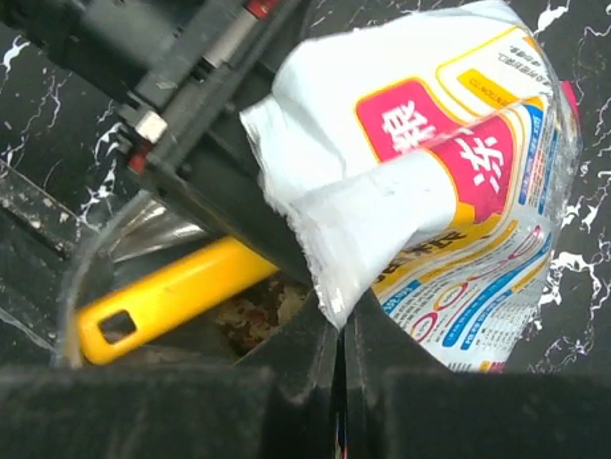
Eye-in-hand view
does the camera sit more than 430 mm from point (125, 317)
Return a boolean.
False

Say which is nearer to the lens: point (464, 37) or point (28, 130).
The nearer one is point (464, 37).

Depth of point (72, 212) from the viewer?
About 442 mm.

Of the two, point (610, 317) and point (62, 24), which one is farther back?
The farther one is point (610, 317).

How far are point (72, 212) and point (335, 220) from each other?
~378 mm

